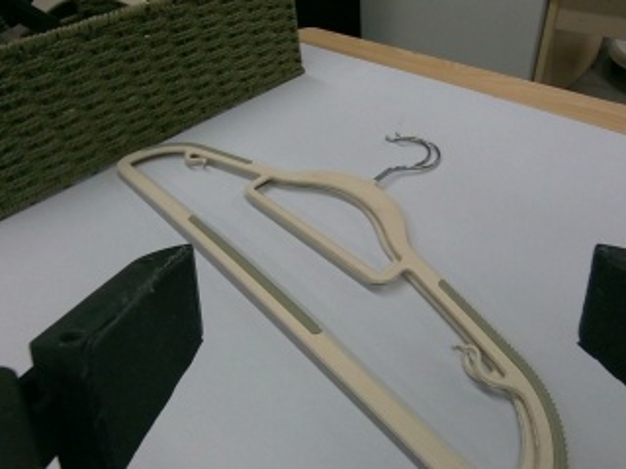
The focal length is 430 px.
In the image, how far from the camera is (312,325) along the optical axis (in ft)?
0.822

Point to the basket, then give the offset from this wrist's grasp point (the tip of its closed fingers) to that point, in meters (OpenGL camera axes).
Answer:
(85, 88), offset (-0.211, 0.130, -0.267)

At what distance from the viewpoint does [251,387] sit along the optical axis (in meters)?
0.232

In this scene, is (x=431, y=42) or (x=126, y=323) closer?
(x=126, y=323)

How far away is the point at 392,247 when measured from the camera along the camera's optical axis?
0.288m

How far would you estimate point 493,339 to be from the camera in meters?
0.227

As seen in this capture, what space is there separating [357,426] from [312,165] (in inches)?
9.13

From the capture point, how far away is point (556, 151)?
0.340 m

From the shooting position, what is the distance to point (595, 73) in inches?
64.48

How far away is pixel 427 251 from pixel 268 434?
5.91 inches

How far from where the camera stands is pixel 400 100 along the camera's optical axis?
1.442 ft

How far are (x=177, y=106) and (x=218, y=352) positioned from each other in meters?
0.281

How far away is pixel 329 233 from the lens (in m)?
0.310

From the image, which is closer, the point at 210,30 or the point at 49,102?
the point at 49,102

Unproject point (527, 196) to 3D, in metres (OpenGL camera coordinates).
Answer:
(0.162, 0.029, -0.307)

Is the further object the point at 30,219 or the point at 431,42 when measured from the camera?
the point at 431,42

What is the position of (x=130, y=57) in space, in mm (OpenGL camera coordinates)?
(-161, 157, -392)

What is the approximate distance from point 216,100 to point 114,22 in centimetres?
11.6
